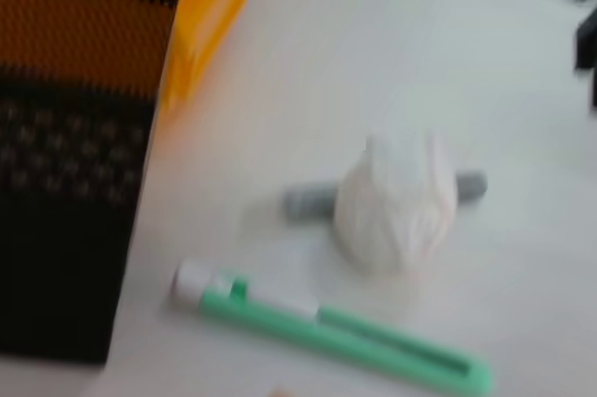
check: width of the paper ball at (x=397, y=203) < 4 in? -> yes
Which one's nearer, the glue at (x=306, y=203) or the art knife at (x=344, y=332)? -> The art knife is closer.
